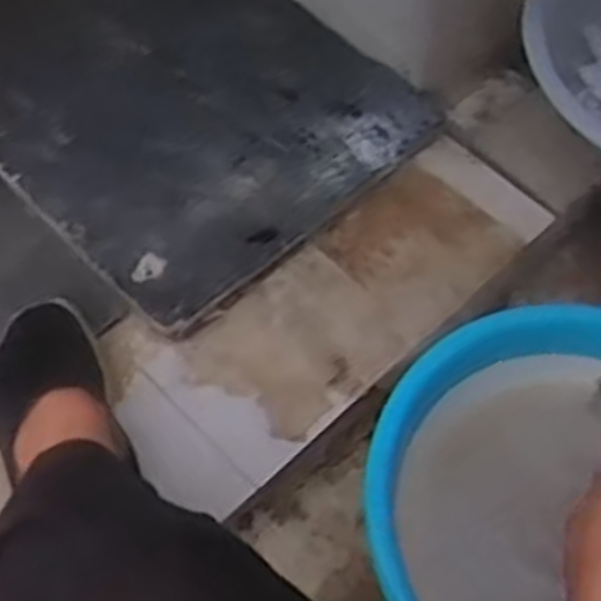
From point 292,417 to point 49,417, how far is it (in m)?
0.191

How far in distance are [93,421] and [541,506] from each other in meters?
0.414

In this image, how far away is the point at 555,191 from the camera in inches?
39.20

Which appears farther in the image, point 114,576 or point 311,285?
point 311,285

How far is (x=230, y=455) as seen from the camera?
2.779 feet

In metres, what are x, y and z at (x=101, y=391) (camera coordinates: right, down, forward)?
(-0.157, 0.071, 0.856)

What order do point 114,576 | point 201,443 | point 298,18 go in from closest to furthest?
point 114,576, point 201,443, point 298,18

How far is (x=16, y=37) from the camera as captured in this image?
3.429 feet

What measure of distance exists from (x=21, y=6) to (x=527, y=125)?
0.522 metres

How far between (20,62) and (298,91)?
0.880ft

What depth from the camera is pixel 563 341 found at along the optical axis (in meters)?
0.872

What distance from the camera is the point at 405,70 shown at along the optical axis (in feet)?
3.374

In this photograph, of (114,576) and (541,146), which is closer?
(114,576)

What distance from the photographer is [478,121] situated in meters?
1.006

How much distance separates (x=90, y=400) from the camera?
31.39 inches

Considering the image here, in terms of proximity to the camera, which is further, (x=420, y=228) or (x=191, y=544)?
(x=420, y=228)

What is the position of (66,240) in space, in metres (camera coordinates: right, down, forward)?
(-0.203, -0.053, 0.931)

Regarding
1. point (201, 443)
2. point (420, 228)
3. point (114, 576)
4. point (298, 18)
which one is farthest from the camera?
point (298, 18)

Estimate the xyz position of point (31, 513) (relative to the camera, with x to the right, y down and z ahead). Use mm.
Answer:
(-121, 96, 494)

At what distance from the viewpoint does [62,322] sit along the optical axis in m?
0.860

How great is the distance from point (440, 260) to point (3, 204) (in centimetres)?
39.2

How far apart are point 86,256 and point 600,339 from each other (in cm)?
44.5

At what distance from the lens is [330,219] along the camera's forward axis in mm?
941
